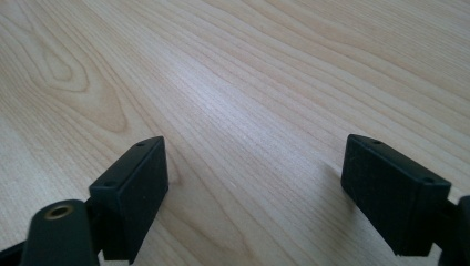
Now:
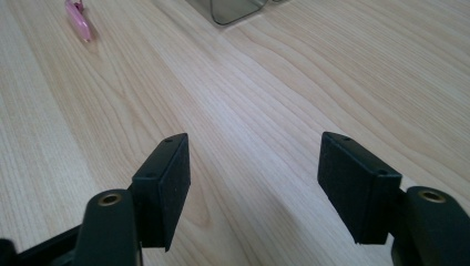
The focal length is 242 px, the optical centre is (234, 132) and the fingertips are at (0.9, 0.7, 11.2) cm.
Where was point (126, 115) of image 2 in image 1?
[36, 48]
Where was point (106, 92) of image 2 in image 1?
[12, 30]
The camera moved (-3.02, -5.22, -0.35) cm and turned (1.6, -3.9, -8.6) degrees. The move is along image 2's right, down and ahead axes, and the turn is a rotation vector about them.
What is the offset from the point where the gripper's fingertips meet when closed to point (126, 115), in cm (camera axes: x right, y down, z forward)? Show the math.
In image 1: (36, 48)
Lens distortion: small
With the camera's turn undone = (36, 48) rotated by (-1.6, 3.9, 8.6) degrees = (77, 34)
Shift in y = 34 - 115 = -81 px
Pixels from centre = 34 - 132 = -98 px
Depth = (focal length * move down - pixels from centre * move ahead) / shift = (242 * (-5.22) - (-98) * (-0.35)) / (-81) = (-1263.24 - 34.3) / (-81) = -1297.54 / (-81) = 16.0 cm
Right of the camera = (x - centre x) * depth / focal length = (126 - 234) * 16.0 / 242 = -7.1 cm
Down from the camera = (y - centre y) * depth / focal length = (115 - 132) * 16.0 / 242 = -1.1 cm
From the fingertips = (right, down, depth) - fingertips = (-7.1, -1.1, 16.0) - (0.9, 0.7, 11.2) = (-8.0, -1.8, 4.8) cm
Between the fingers? no
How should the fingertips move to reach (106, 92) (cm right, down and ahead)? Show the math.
In image 1: (12, 30)
Lens distortion: small
With the camera's turn undone = (12, 30) rotated by (-1.6, 3.9, 8.6) degrees = (59, 15)
Shift in y = 15 - 92 = -77 px
Pixels from centre = 15 - 132 = -117 px
Depth = (focal length * move down - pixels from centre * move ahead) / shift = (242 * (-5.22) - (-117) * (-0.35)) / (-77) = (-1263.24 - 40.95) / (-77) = -1304.19 / (-77) = 16.9 cm
Right of the camera = (x - centre x) * depth / focal length = (106 - 234) * 16.9 / 242 = -8.9 cm
Down from the camera = (y - centre y) * depth / focal length = (92 - 132) * 16.9 / 242 = -2.8 cm
From the fingertips = (right, down, depth) - fingertips = (-8.9, -2.8, 16.9) - (0.9, 0.7, 11.2) = (-9.8, -3.5, 5.7) cm
Between the fingers? no
